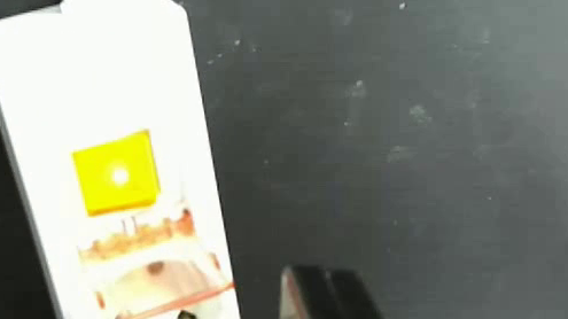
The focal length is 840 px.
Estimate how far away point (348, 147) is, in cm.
28.3
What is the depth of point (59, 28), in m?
0.22
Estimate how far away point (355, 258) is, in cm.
30.2
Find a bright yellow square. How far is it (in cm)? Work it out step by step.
Pixel: (116, 173)
Opposite edges: (79, 185), (154, 166)
Apparent span = √((154 - 79)² + (185 - 166)²) = 77 px
Actual span ≈ 2.1 cm
Distance = focal length · actual span / apparent span = 840 · 2.1 / 77 = 22.9 cm
